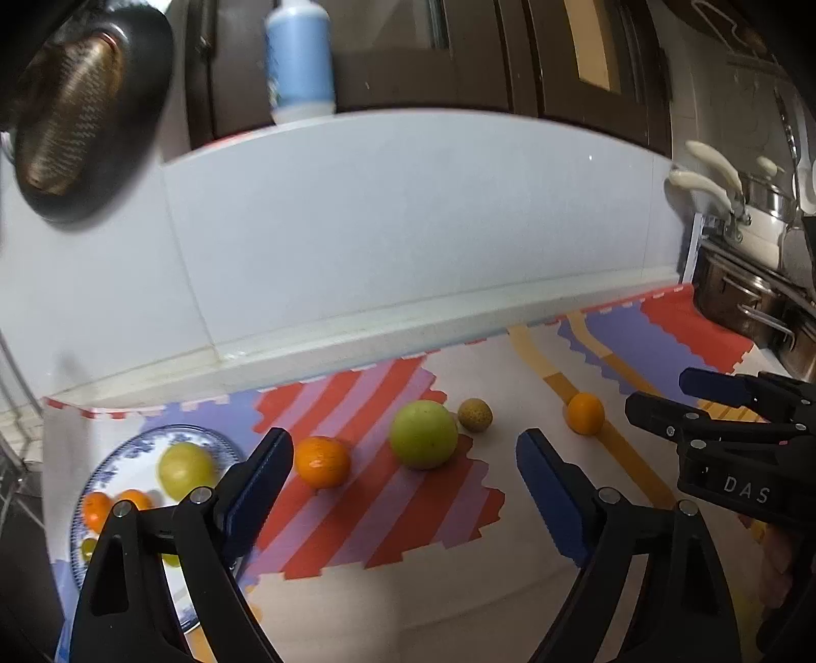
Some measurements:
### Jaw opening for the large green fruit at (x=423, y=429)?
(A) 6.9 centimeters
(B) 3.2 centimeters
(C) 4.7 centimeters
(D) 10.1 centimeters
(C)

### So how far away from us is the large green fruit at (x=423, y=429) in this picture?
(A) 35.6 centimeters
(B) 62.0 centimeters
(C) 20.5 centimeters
(C)

